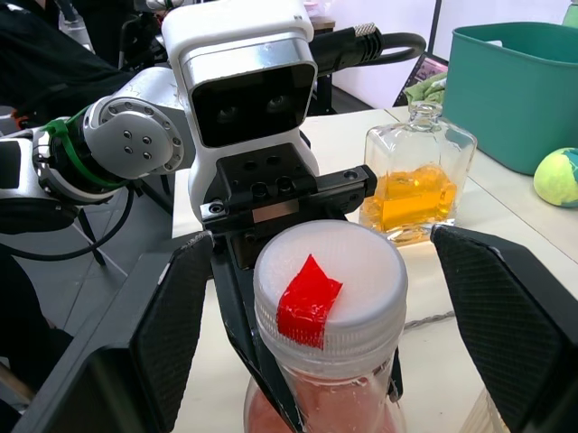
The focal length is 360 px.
[INFO] distance from camera to the round white ribbed screw cap at column 329, row 280: 3in
[INFO] farther one between pixel column 457, row 282 and pixel column 265, row 221: Pixel column 265, row 221
[INFO] depth to pixel column 367, row 301: 3in
[INFO] more remote of pixel column 198, row 154 and pixel column 29, row 131: Pixel column 29, row 131
[INFO] depth at pixel column 305, row 35: 4in
[INFO] pixel column 210, row 224 z-depth: 5in
[INFO] pixel column 265, row 221 to pixel column 29, row 131 dist: 9in
